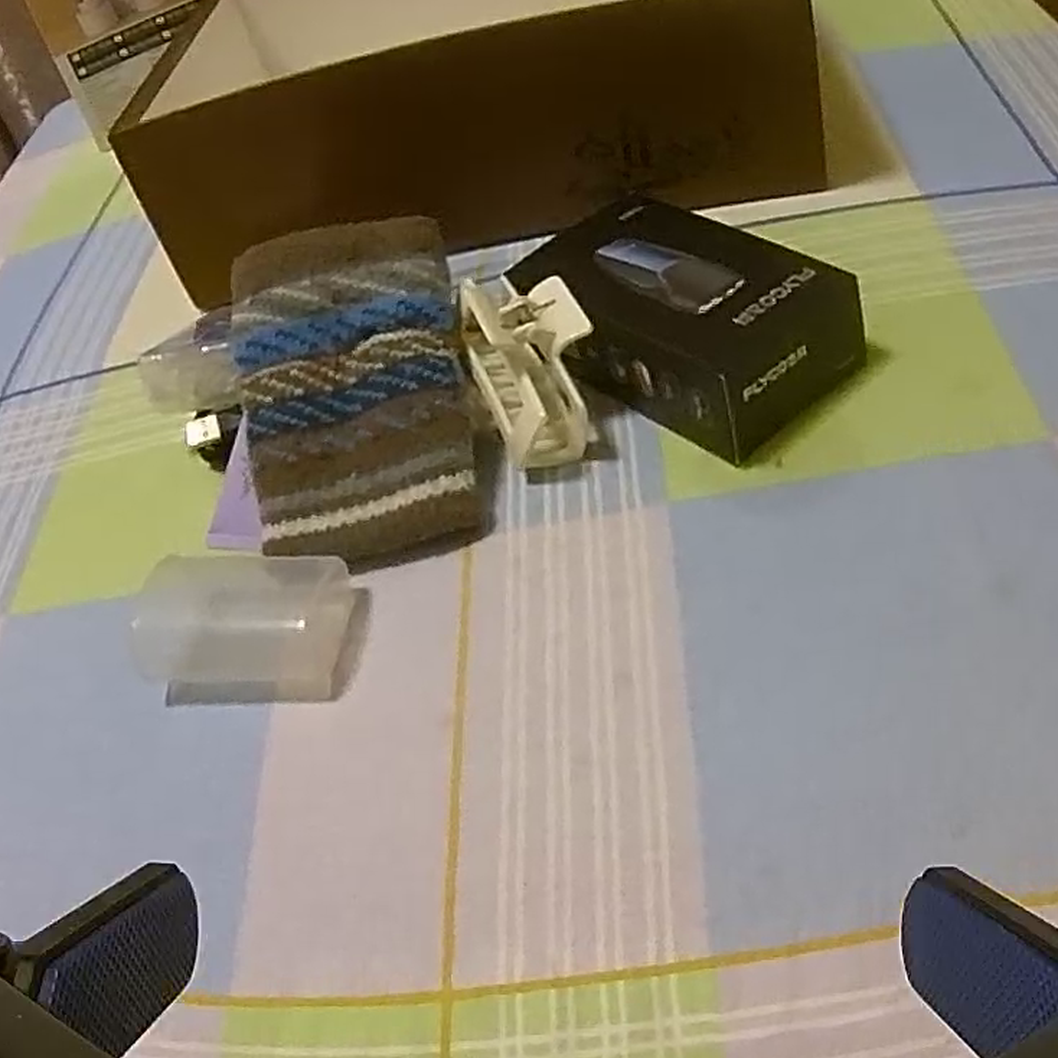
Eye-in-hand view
Operator: If this photo were flipped top to bottom, which half would the part of the black product box at x=705, y=327 appear in, right or left?
Robot: Right.
Operator: If the hand sits mid-frame, which side of it, left or right, has less room to spare because of the striped knitted pouch?
Robot: Left.
Operator: In a left-right mirrored copy of this photo, which side shows the striped knitted pouch, right or left?
Robot: Right.
